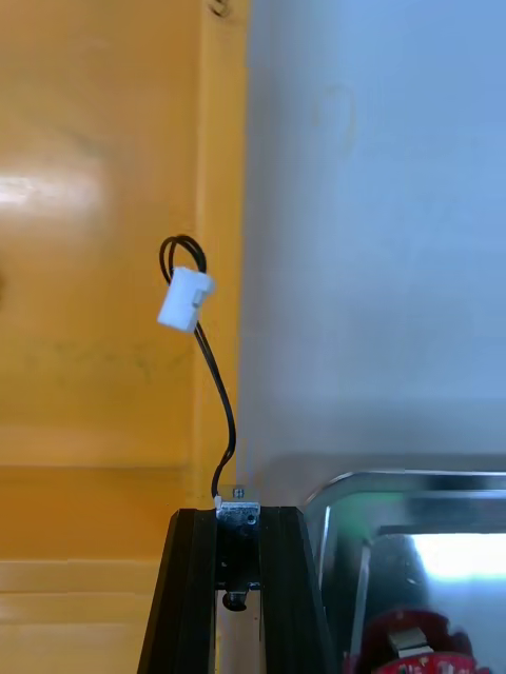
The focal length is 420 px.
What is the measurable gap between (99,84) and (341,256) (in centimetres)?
14.5

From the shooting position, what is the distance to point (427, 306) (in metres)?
0.227

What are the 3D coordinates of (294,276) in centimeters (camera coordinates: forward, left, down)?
(21.9, -2.7, -2.7)

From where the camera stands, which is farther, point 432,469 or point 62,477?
point 432,469

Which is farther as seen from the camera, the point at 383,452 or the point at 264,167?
the point at 383,452

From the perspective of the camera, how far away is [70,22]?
0.189 m

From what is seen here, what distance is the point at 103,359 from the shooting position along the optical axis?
0.715 feet

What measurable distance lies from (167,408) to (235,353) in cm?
8.6

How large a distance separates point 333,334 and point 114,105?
0.159 m

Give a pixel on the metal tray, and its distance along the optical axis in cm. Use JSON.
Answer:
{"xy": [349, 489], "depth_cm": 21.2}

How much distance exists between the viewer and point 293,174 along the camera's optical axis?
209 millimetres

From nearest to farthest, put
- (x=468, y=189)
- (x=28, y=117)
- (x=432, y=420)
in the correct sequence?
1. (x=28, y=117)
2. (x=468, y=189)
3. (x=432, y=420)

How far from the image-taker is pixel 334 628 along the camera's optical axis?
0.259 meters

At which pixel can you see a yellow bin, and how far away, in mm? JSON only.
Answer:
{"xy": [96, 347], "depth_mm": 216}

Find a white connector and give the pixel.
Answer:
(187, 297)

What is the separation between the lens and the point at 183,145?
7.93 inches

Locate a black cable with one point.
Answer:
[219,383]

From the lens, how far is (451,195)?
0.709 feet

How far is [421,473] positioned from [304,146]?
176mm

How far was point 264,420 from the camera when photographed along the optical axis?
0.764ft

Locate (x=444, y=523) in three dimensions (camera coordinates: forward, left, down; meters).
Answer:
(0.250, -0.123, 0.120)
